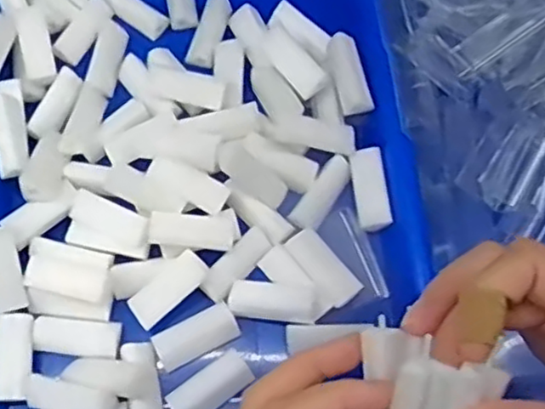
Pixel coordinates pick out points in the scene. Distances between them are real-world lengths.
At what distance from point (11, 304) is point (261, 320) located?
0.136m

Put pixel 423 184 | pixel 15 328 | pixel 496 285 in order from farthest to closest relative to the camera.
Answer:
pixel 423 184 > pixel 15 328 > pixel 496 285

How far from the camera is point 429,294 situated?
0.295m

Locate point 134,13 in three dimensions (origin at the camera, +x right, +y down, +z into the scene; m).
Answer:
(-0.087, -0.121, 0.423)

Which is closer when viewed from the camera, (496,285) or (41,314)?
(496,285)

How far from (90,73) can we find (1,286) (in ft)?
0.457

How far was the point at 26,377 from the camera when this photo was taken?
0.342m

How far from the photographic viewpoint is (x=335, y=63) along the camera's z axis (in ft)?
1.324

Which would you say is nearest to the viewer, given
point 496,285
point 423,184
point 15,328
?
point 496,285

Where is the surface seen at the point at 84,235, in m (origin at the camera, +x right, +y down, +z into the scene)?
(-0.105, 0.017, 0.369)

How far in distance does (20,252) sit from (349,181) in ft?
0.620

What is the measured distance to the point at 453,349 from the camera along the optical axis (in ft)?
0.852

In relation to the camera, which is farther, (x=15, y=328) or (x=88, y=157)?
(x=88, y=157)

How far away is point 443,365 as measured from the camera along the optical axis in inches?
10.18

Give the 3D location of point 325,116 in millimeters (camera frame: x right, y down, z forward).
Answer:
(30, -51, 399)

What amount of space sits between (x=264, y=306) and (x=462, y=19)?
201 mm

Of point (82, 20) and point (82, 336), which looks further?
point (82, 20)

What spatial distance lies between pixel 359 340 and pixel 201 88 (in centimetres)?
18.0

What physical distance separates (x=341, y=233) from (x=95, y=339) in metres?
0.148

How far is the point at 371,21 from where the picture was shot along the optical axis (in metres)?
0.407

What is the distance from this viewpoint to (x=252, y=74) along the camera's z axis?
0.416m

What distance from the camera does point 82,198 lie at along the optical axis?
1.222ft

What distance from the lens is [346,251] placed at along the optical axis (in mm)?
377
